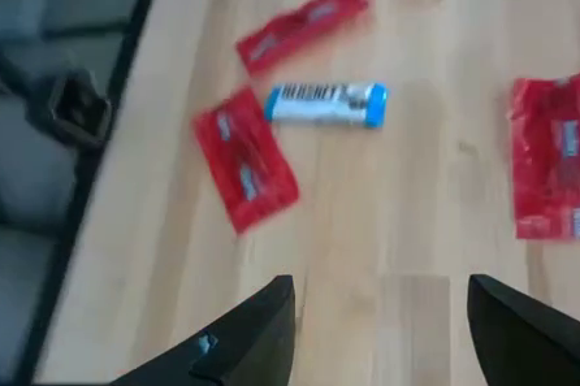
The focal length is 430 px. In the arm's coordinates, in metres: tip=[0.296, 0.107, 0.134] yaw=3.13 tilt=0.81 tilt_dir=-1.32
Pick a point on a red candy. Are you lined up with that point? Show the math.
Red candy: at (570, 185)
Spot straight below the gripper: (439, 358)
Offset right in the image ≈ 0.084 m
Offset up in the image ≈ 0.094 m
Image right, in the arm's axes = (cos(yaw), sin(yaw)) = (cos(3.13), sin(3.13)) = (-1.000, 0.012)
Image up, in the arm's axes = (-sin(yaw), cos(yaw)) = (-0.012, -1.000)
Move = offset right · image right + offset up · image up = 0.084 · (-1.000, 0.012) + 0.094 · (-0.012, -1.000) = (-0.085, -0.093) m
Goal = tip + move = (0.296, 0.107) + (-0.085, -0.093) = (0.211, 0.014) m
Length of the move = √((-0.085)² + (-0.093)²) = 0.126 m
Lined up (within 0.02 m)? 0.126 ≥ 0.02, so no
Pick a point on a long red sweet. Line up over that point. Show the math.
Long red sweet: at (298, 26)
Spot straight below the gripper: (439, 358)
Offset right in the image ≈ -0.089 m
Offset up in the image ≈ 0.252 m
Image right, in the arm's axes = (cos(yaw), sin(yaw)) = (cos(3.13), sin(3.13)) = (-1.000, 0.012)
Image up, in the arm's axes = (-sin(yaw), cos(yaw)) = (-0.012, -1.000)
Move = offset right · image right + offset up · image up = -0.089 · (-1.000, 0.012) + 0.252 · (-0.012, -1.000) = (0.086, -0.253) m
Goal = tip + move = (0.296, 0.107) + (0.086, -0.253) = (0.382, -0.146) m
Length of the move = √(0.086² + (-0.253)²) = 0.267 m
Lined up to begin with (within 0.02 m)? 0.267 ≥ 0.02, so no
